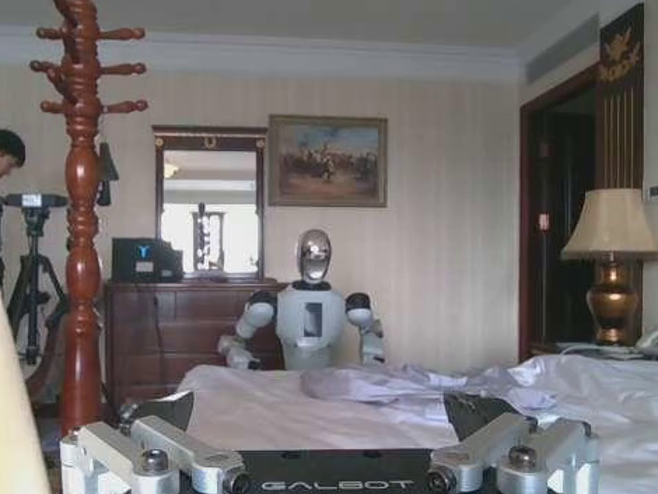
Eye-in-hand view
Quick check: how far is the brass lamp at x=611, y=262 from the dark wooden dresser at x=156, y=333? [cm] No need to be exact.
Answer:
Looks like 237 cm.
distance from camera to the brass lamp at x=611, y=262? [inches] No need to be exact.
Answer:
About 104 in from the camera.
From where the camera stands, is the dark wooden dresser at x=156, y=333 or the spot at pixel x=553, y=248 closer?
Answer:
I'd say the dark wooden dresser at x=156, y=333.
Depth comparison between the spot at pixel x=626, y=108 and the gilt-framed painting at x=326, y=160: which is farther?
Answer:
The gilt-framed painting at x=326, y=160 lies farther out.
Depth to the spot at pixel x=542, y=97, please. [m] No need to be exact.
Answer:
About 3.72 m.
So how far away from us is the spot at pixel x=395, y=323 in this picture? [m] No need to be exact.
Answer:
I'd estimate 3.83 m.
